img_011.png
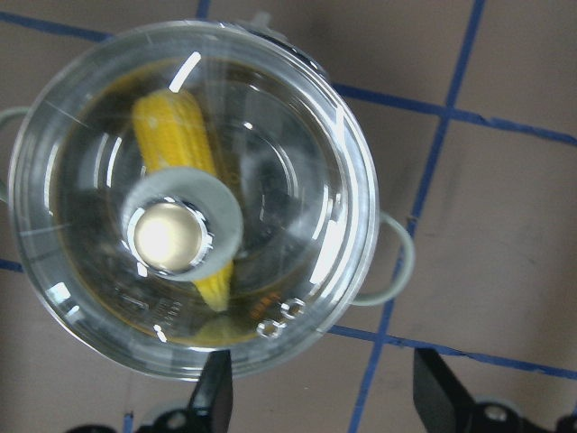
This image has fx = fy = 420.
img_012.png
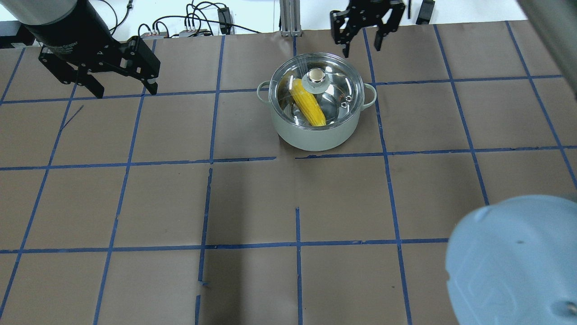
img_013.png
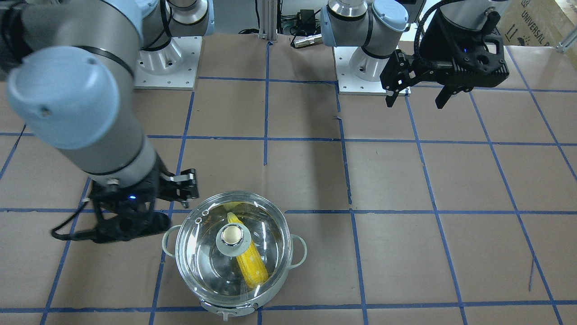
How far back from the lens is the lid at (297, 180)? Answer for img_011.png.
About 355 mm.
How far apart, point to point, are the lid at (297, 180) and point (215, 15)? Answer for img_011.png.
About 172 mm.
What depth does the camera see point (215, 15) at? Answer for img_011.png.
About 381 mm.
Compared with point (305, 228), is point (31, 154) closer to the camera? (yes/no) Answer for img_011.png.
Yes.
